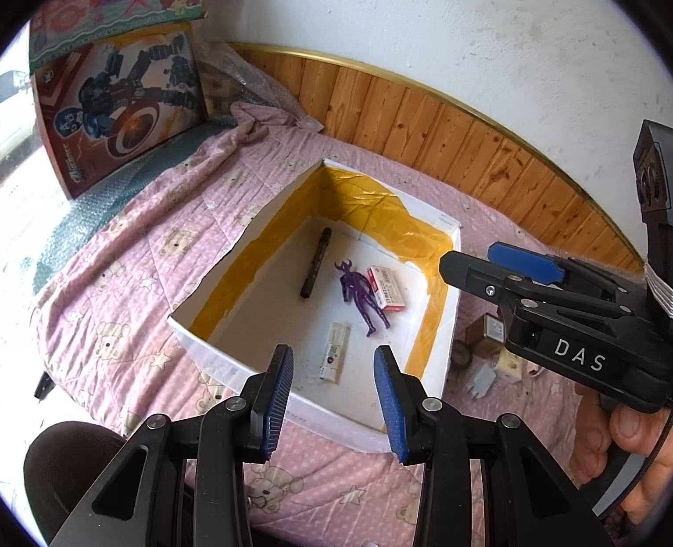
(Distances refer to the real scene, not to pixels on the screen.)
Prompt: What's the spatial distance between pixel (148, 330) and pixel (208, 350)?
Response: 0.170 m

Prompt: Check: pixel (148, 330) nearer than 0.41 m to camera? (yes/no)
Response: Yes

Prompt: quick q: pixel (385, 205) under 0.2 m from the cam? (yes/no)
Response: No

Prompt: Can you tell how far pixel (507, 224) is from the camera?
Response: 0.639 m

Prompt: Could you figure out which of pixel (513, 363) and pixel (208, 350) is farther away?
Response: Pixel (513, 363)

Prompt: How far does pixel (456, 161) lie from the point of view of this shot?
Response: 0.629 m

